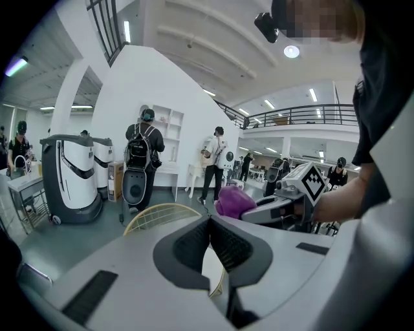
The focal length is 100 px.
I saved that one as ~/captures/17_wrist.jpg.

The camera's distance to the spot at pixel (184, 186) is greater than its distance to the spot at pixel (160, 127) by 0.60 m.
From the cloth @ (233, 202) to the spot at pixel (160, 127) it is 2.28 m.
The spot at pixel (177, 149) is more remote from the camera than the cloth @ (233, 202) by 2.02 m.
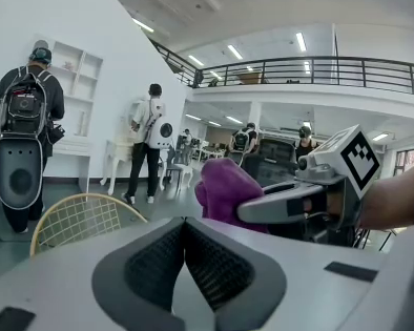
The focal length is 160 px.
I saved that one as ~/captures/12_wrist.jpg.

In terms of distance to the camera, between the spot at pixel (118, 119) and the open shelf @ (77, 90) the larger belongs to the spot at pixel (118, 119).
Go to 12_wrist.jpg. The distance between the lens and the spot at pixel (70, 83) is 1.44 m.
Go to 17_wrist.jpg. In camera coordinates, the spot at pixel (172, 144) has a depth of 2.15 m.
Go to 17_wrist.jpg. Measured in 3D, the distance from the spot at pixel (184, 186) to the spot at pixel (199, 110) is 2.04 m.
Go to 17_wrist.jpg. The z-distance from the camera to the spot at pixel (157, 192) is 2.10 m.
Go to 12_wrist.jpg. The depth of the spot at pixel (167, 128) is 2.19 m.
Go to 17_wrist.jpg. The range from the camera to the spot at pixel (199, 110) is 2.31 m.
